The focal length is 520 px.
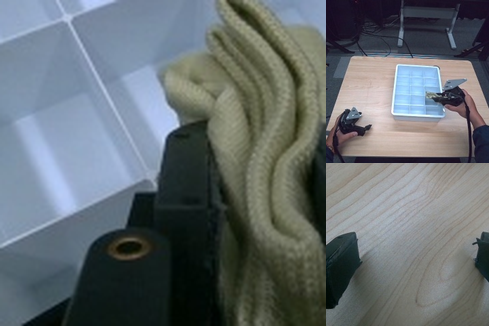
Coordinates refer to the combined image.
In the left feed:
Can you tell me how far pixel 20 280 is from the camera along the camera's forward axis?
19.9cm

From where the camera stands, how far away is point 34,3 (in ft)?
0.880

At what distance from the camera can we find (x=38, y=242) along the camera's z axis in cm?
17.6

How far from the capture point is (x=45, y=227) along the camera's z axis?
0.169m

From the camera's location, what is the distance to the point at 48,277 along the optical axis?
0.693 feet

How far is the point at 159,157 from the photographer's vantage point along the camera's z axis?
233 millimetres

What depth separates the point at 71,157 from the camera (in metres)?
0.235

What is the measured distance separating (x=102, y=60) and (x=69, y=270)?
0.299 feet

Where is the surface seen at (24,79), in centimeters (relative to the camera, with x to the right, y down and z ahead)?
(-5.7, -3.6, 22.0)

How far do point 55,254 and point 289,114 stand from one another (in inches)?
4.98

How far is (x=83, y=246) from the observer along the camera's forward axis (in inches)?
7.92

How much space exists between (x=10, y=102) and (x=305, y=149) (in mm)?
172

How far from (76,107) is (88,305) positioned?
0.636 ft

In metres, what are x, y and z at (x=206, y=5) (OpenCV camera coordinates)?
(0.020, -0.070, 0.225)

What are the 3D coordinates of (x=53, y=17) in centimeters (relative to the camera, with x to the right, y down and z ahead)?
(-4.7, -6.4, 22.7)

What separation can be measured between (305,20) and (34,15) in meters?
0.140

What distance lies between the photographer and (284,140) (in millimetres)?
87
